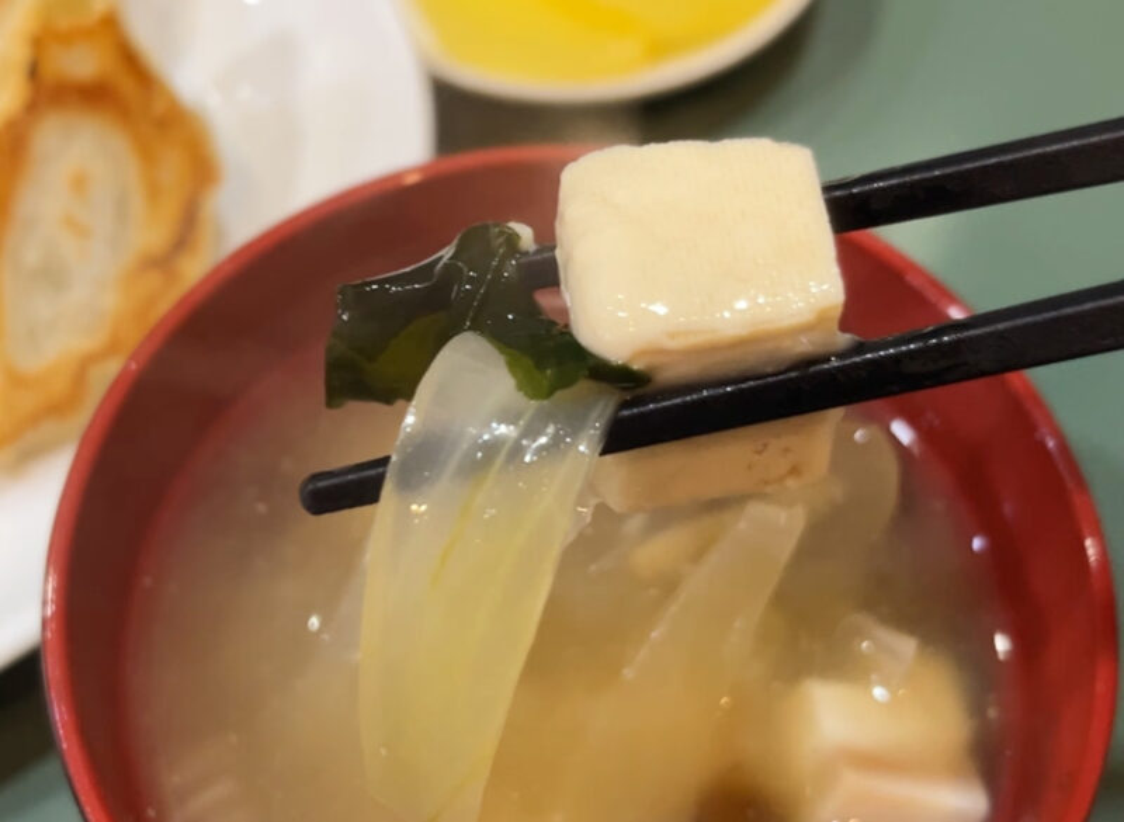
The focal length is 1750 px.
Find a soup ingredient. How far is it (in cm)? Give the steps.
Pixel: (703, 297)
Edges: (677, 142), (734, 493)
Apparent size = sqrt((734 - 677)^2 + (493 - 142)^2) = 356 px
Physical size: about 2.3 cm
Depth = focal length * physical size / apparent size = 1750 * 2.3 / 356 = 11.3 cm
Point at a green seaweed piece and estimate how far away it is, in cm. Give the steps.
Pixel: (448, 309)
Edges: (333, 326), (639, 371)
Apparent size = sqrt((639 - 333)^2 + (371 - 326)^2) = 309 px
Physical size: about 2.1 cm
Depth = focal length * physical size / apparent size = 1750 * 2.1 / 309 = 11.9 cm
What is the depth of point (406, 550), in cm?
11.8
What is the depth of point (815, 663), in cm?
13.9
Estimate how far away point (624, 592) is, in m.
0.141
